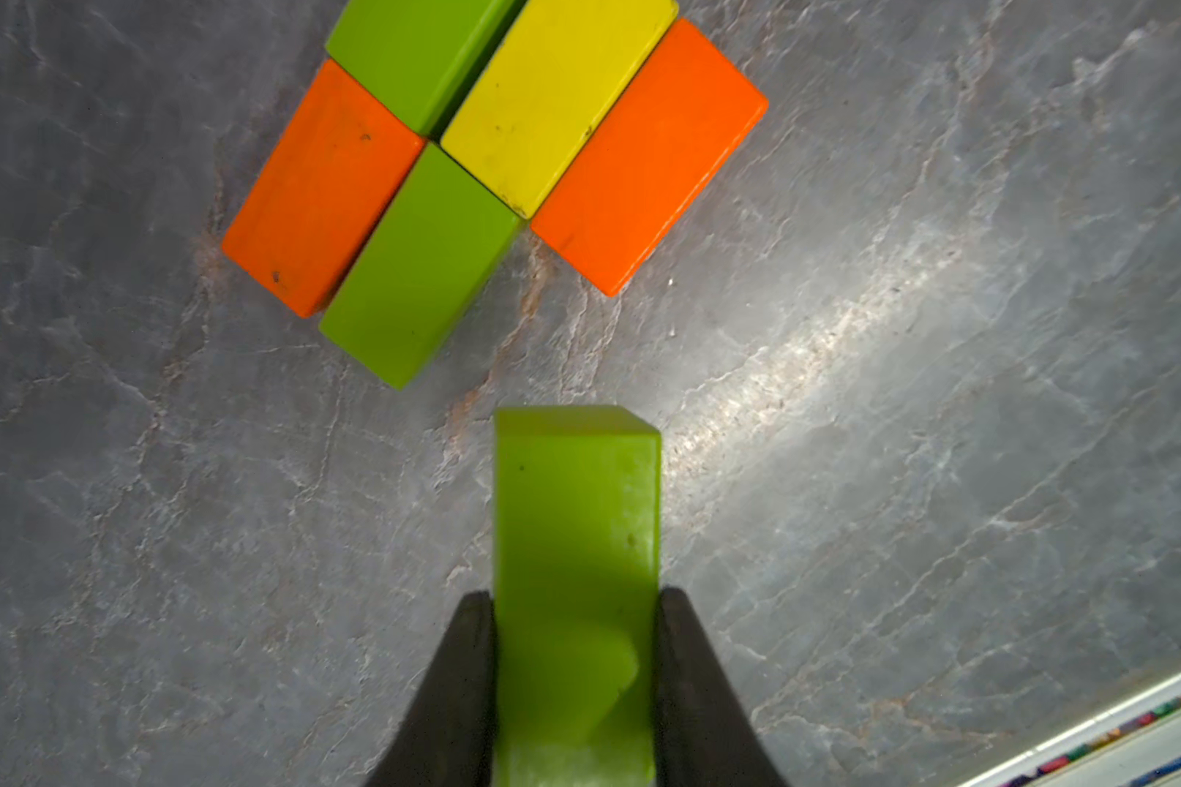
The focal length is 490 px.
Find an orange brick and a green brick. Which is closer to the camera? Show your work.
Orange brick: at (649, 153), depth ≈ 12.3 cm
Green brick: at (577, 503), depth ≈ 7.9 cm
Compare the depths: 7.9 < 12.3
Closer to the camera: green brick
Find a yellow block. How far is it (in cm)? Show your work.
Pixel: (497, 138)
Opposite edges: (508, 32), (611, 107)
Apparent span = sqrt((611 - 508)^2 + (107 - 32)^2) = 127 px
Actual span ≈ 3.0 cm
Distance = focal length * actual span / apparent span = 490 * 3.0 / 127 = 11.6 cm
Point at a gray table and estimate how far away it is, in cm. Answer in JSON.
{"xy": [79, 518], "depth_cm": 20.5}
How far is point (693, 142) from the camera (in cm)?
12.2
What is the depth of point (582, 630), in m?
0.080
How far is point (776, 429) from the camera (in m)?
0.172
